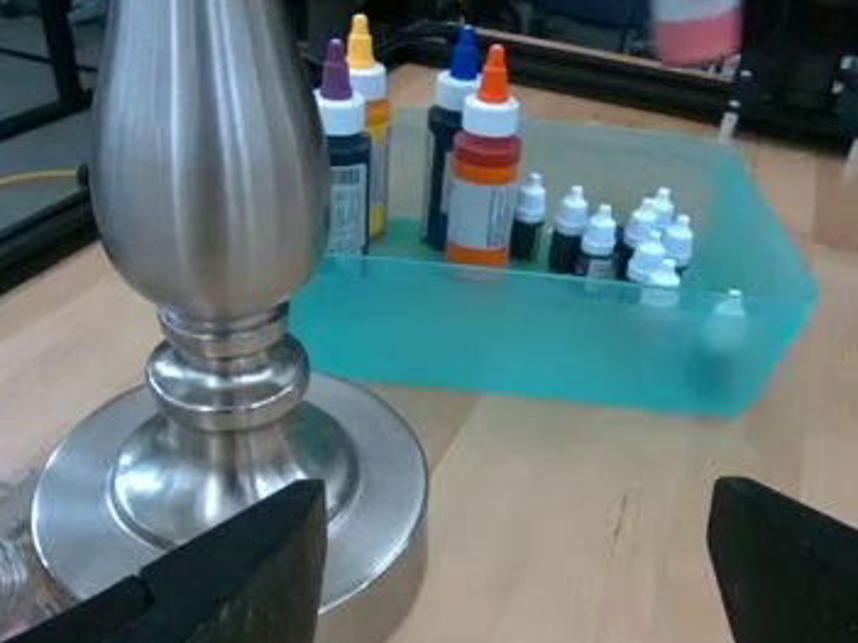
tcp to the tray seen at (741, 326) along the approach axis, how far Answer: About 21.7 cm
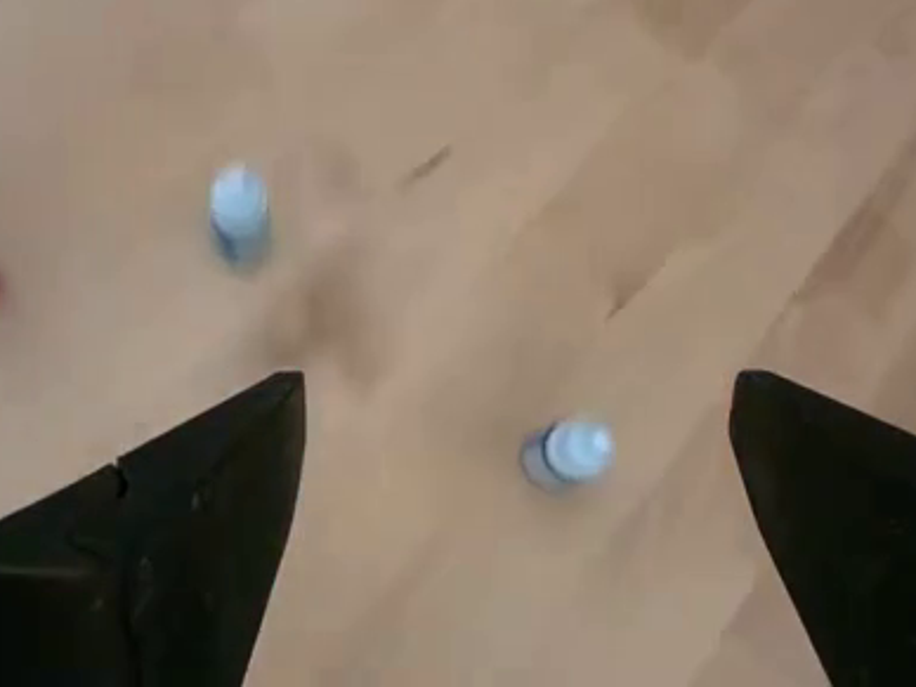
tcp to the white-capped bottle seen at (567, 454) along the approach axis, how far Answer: About 9.7 cm
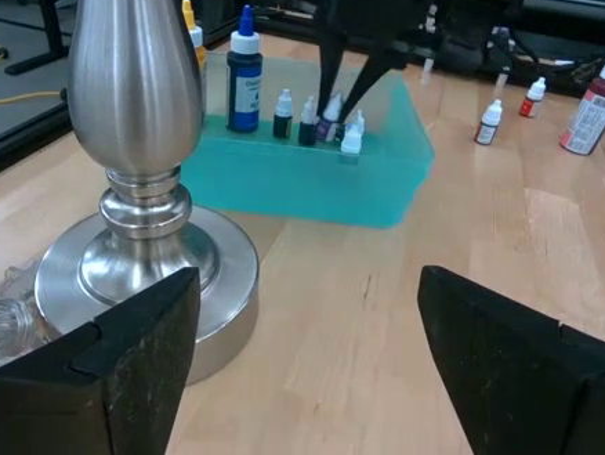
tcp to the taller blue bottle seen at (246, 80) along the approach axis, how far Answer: About 35.0 cm
